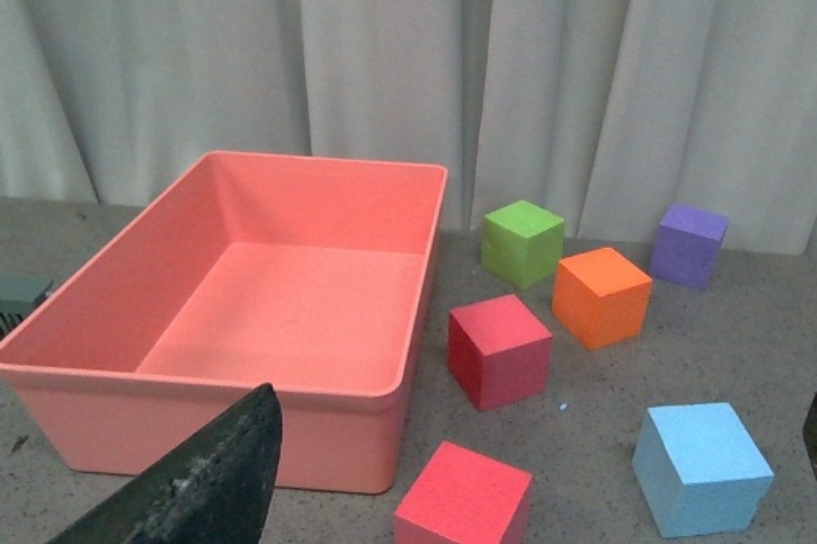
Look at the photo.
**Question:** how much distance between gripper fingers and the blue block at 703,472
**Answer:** 31.7 centimeters

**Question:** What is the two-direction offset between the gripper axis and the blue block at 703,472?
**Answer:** right: 12.5 centimeters, down: 21.6 centimeters

